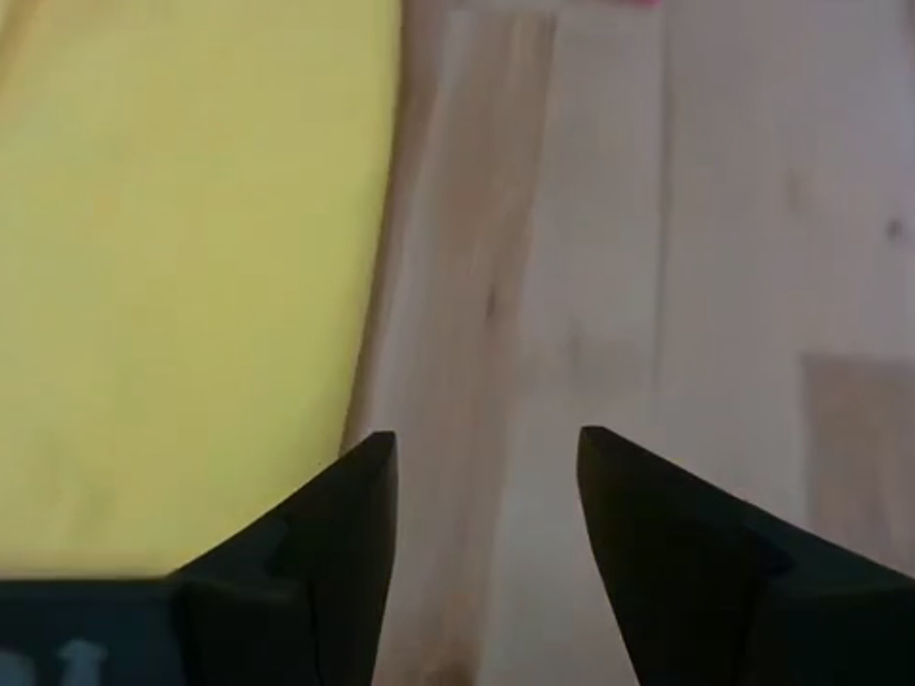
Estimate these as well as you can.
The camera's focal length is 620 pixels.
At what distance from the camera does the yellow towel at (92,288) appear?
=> Somewhere near 22.5 cm.
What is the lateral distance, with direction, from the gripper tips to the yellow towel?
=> 13.3 cm left, roughly.
